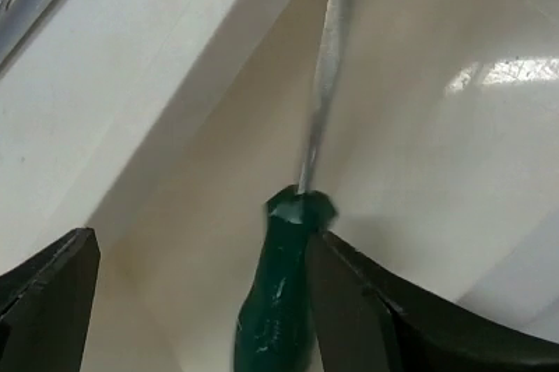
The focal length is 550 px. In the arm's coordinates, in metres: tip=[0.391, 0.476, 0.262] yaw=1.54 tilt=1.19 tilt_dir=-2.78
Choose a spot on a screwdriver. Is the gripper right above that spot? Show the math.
Screwdriver: at (277, 308)
Going straight down, the gripper lands at: (352, 248)
Error right in the picture ~ -0.016 m
Error up in the picture ~ -0.022 m
Picture right, in the arm's axes = (cos(yaw), sin(yaw)) = (cos(1.54), sin(1.54)) = (0.031, 1.000)
Picture up, in the arm's axes = (-sin(yaw), cos(yaw)) = (-1.000, 0.031)
Move = error right * picture right + error up * picture up = -0.016 * (0.031, 1.000) + (-0.022) * (-1.000, 0.031) = (0.022, -0.017) m
Goal = tip + move = (0.391, 0.476) + (0.022, -0.017) = (0.413, 0.459) m
Distance to move = sqrt(0.022**2 + (-0.017)**2) = 0.028 m
Lined up (within 0.02 m)? 0.028 >= 0.02, so no
